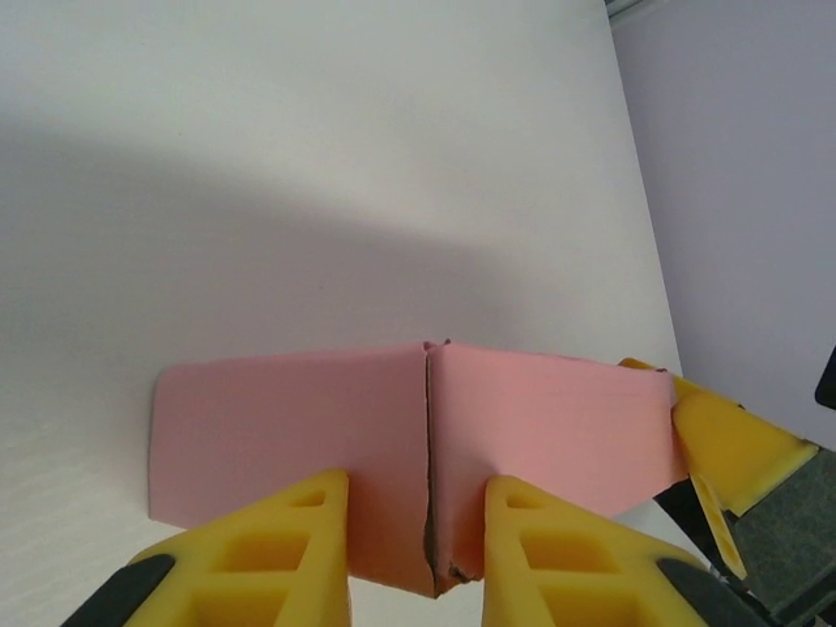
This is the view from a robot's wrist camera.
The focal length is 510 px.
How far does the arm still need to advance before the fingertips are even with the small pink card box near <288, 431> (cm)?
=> 1.4 centimetres
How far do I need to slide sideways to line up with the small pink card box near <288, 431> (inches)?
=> 1.1 inches left
